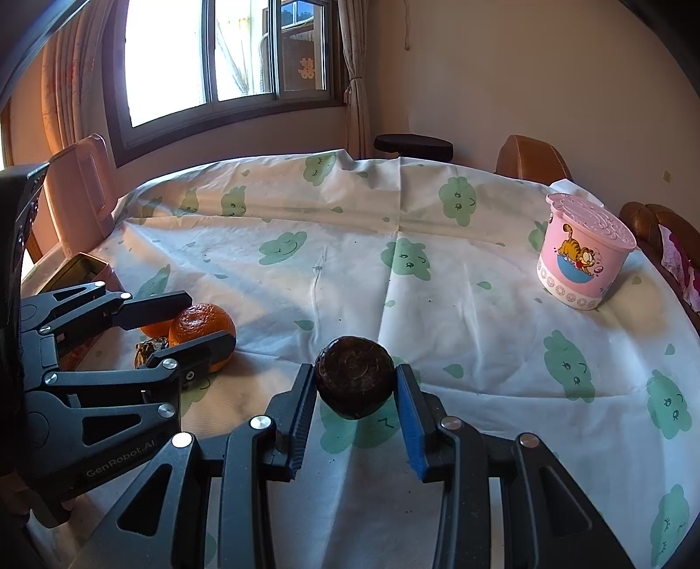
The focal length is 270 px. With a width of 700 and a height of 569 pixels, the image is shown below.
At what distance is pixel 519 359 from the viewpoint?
0.16 meters

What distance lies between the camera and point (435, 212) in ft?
0.90

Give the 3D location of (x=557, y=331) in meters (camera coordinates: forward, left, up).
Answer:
(0.174, -0.169, -0.025)

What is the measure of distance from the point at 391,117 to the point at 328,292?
8.140ft

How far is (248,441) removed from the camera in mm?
67

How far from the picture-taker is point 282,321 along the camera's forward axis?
18.6 centimetres

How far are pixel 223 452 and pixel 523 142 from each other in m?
1.43

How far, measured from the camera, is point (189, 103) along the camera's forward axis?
92.9 centimetres

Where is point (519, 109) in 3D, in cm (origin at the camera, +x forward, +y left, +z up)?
(140.0, -132.1, 152.2)

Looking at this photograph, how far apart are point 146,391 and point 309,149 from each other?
2.04 meters

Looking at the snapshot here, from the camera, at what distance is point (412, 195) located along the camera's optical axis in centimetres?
28.2

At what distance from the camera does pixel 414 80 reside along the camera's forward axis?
1.68 meters

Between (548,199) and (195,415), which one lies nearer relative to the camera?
(195,415)

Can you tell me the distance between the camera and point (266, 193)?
1.031 ft

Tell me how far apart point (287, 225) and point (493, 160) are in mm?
2253

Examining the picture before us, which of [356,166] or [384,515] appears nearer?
[384,515]

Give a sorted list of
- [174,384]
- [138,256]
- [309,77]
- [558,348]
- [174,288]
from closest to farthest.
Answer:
[174,384], [558,348], [174,288], [138,256], [309,77]
